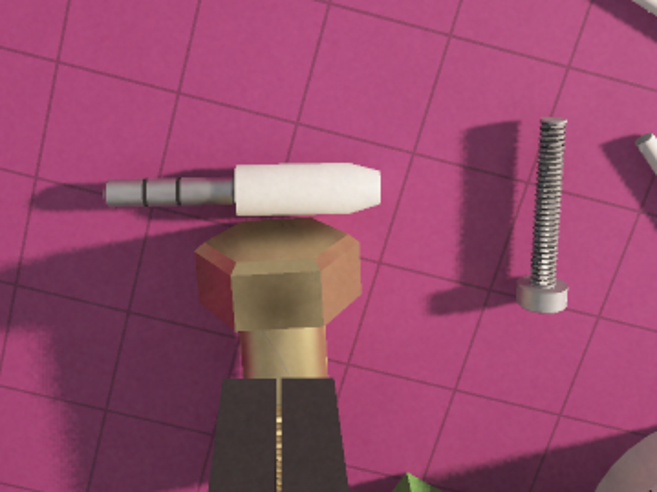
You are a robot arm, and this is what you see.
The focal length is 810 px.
the bolt at pixel (279, 297) z-depth: 163 millimetres
lens-to-plug at pixel (258, 189) distance: 176 millimetres
depth of the surface at (308, 317): 165 millimetres
the surface at (112, 136) distance to camera: 182 millimetres
nearer item, the surface at (247, 300) vs the surface at (509, 377): the surface at (247, 300)
